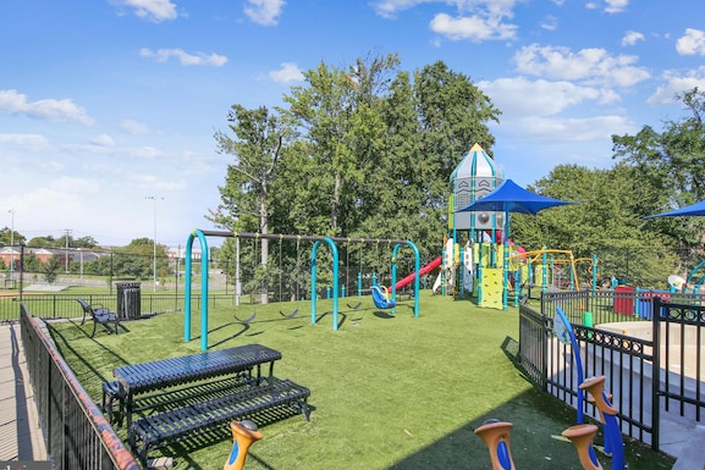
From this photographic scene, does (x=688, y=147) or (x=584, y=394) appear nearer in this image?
(x=584, y=394)

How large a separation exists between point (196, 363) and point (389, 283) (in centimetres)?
2446

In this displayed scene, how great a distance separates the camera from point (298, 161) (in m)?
27.4

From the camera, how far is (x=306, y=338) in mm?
9675

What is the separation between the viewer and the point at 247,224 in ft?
96.1

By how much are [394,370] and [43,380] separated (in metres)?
5.00

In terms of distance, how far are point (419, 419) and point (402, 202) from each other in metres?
25.7

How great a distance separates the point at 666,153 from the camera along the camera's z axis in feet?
98.3

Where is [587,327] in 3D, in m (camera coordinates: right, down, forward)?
(2.94, 1.16, 5.28)

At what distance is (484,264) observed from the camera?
18403mm

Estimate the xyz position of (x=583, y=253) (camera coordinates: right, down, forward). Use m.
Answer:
(17.12, 1.35, 31.18)

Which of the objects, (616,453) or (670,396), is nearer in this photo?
(616,453)

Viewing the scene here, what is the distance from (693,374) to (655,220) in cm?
2779

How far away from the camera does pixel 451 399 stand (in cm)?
600

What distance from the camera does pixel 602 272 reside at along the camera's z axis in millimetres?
23047

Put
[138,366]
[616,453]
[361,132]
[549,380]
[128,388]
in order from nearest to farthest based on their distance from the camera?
[616,453], [128,388], [138,366], [549,380], [361,132]

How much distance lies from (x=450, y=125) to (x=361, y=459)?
3128 centimetres

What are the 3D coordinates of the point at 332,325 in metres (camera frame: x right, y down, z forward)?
(-0.51, 2.37, 11.17)

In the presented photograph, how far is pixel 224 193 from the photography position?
3044 cm

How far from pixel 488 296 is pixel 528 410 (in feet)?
32.6

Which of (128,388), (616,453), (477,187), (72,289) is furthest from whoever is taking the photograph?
(72,289)

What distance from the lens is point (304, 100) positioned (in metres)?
28.2

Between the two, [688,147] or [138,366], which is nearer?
[138,366]
